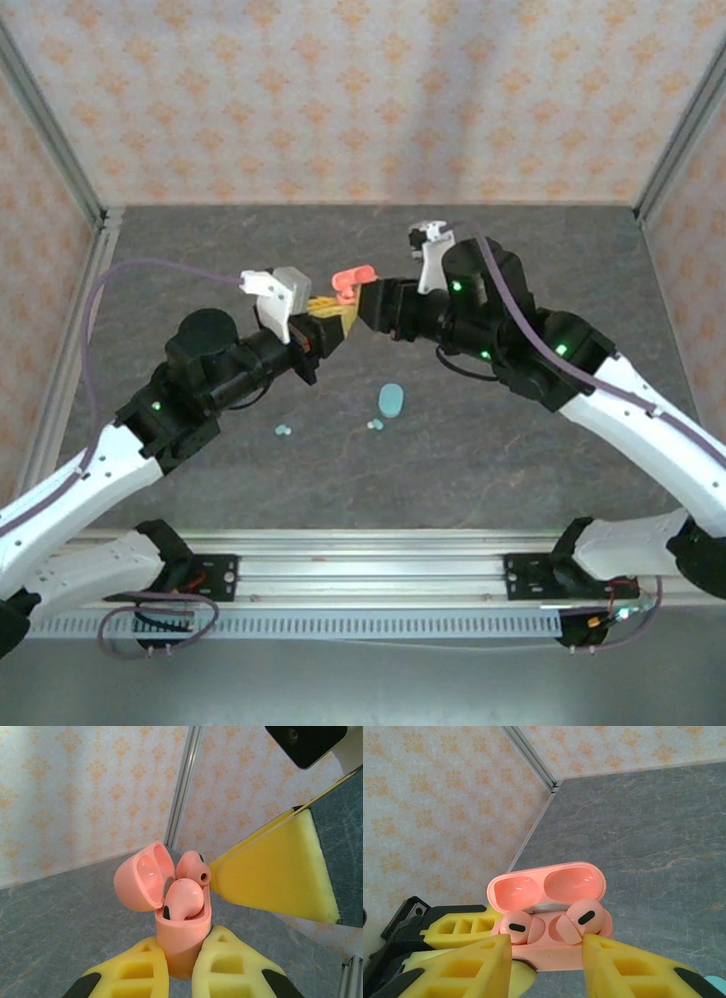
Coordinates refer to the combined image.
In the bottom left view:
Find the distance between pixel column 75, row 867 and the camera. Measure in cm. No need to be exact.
Approx. 67 cm

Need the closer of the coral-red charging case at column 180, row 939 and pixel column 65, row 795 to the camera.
The coral-red charging case at column 180, row 939

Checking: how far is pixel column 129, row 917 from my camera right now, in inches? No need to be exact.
Approx. 22 in

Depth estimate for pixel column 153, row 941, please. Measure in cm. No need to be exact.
Approx. 8 cm

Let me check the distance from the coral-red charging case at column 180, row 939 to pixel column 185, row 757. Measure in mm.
Approx. 815 mm

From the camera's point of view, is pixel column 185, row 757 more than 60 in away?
No

